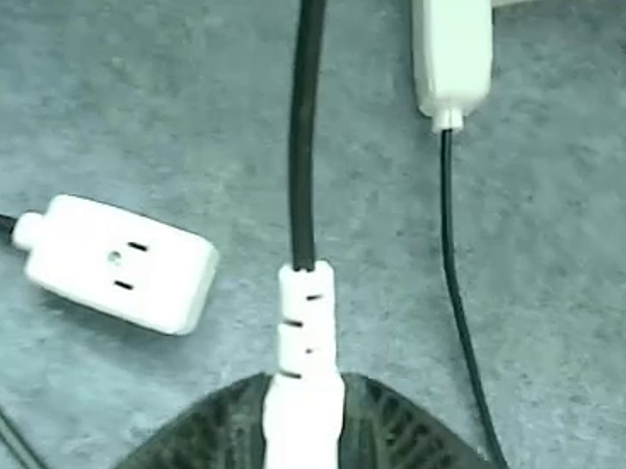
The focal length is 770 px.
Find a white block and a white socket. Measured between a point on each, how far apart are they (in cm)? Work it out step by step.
White block: pixel (451, 24), depth ≈ 23.6 cm
White socket: pixel (118, 261), depth ≈ 22.5 cm
Gap in the image plane ≈ 12.2 cm
Depth gap = 23.6 − 22.5 = 1.1 cm
Straight-line distance = √(gap in the image plane² + depth gap²) = √(12.2² + 1.1²) = 12.2 cm
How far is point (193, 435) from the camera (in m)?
0.107
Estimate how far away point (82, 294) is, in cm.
22.5
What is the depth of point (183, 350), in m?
0.248
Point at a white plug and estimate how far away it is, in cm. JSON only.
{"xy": [294, 463], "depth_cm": 11.1}
